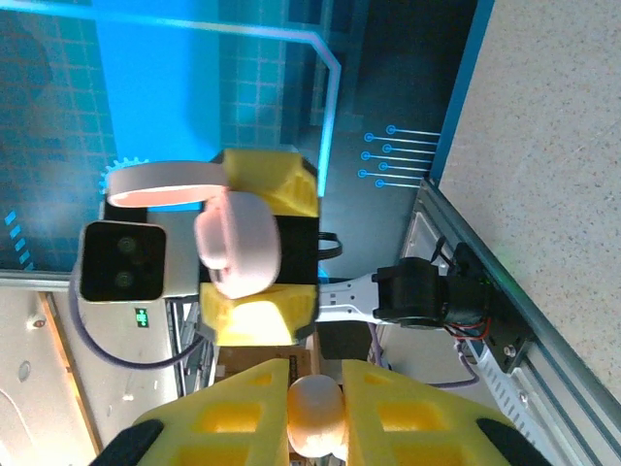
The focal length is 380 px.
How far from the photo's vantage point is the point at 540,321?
1.372 feet

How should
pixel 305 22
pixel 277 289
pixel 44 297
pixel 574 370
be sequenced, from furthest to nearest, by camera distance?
pixel 44 297 → pixel 305 22 → pixel 574 370 → pixel 277 289

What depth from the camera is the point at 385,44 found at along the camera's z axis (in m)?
0.638

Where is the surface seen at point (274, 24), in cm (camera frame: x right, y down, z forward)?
(-6.2, -34.5, 61.4)

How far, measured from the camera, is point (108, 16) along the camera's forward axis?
1.948 ft

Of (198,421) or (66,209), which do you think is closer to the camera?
(198,421)

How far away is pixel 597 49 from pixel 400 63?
34.0cm

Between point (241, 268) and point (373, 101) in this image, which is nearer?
point (241, 268)

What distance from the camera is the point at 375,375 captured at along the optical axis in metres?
0.080

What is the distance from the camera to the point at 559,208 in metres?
0.397

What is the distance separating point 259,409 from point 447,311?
453mm

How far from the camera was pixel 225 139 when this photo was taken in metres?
0.708

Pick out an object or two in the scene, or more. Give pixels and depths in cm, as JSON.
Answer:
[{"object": "case", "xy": [238, 244], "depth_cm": 12.4}]

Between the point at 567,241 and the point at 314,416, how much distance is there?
15.71 inches

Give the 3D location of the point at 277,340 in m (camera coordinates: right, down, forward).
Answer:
(-0.014, 0.044, 0.161)

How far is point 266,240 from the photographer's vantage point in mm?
129

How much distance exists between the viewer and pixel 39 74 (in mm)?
633

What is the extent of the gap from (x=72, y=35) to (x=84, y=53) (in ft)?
0.096
